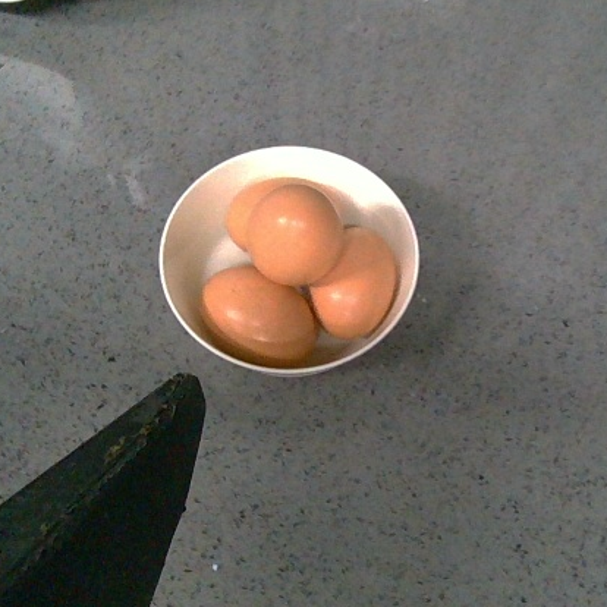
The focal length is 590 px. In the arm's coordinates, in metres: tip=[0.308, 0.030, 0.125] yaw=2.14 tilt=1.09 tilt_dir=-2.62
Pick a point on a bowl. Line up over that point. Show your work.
Bowl: at (185, 233)
Spot straight below the gripper: (358, 538)
Gap right in the picture ≈ -0.091 m
Gap up in the picture ≈ 0.126 m
Picture right, in the arm's axes = (cos(yaw), sin(yaw)) = (cos(2.14), sin(2.14)) = (-0.539, 0.842)
Picture up, in the arm's axes = (-sin(yaw), cos(yaw)) = (-0.842, -0.539)
Move = gap right × picture right + gap up × picture up = -0.091 × (-0.539, 0.842) + 0.126 × (-0.842, -0.539) = (-0.057, -0.145) m
Goal = tip + move = (0.308, 0.030) + (-0.057, -0.145) = (0.251, -0.115) m
Distance to move = √((-0.057)² + (-0.145)²) = 0.156 m
Lined up before moving (within 0.02 m)? 0.156 ≥ 0.02, so no
